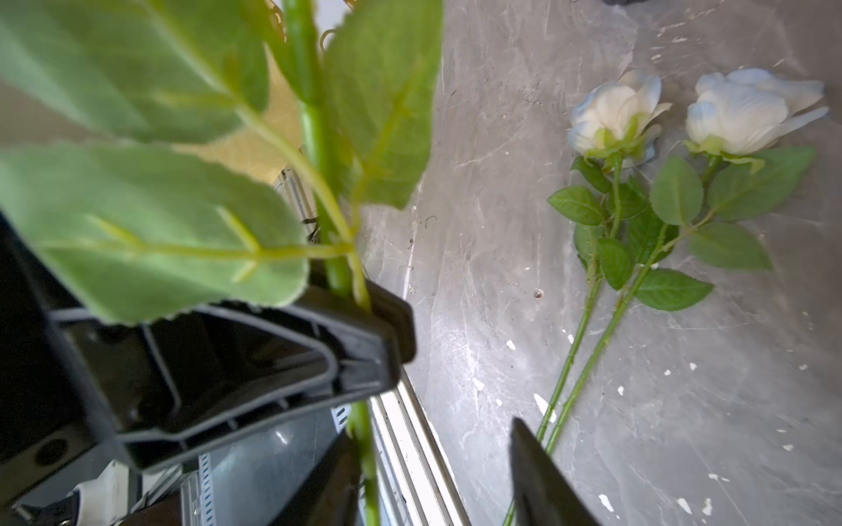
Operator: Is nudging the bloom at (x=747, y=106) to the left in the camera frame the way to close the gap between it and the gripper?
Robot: Yes
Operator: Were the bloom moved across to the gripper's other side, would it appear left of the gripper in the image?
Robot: Yes
